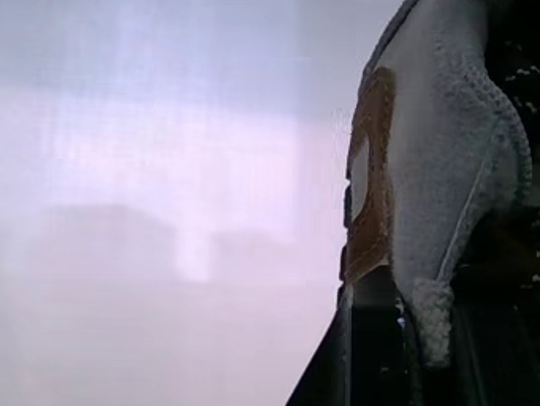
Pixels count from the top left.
Q1. Does the camera see the spot at (406, 124) at a greater distance than the spot at (347, 373)? True or false?
A1. true

Q2. Quick one: depth of the spot at (456, 154)? [cm] Round it.
A2. 8 centimetres

Q3. Does the spot at (448, 349) fall at a range of less than 3 centimetres from the camera? True or false?
A3. false

Q4. Give the 3D distance separating the spot at (431, 251) and the spot at (532, 371). [cm] Round it.
A4. 2 centimetres

Q5. distance camera the spot at (431, 251)
[cm] Round it.
A5. 8 centimetres

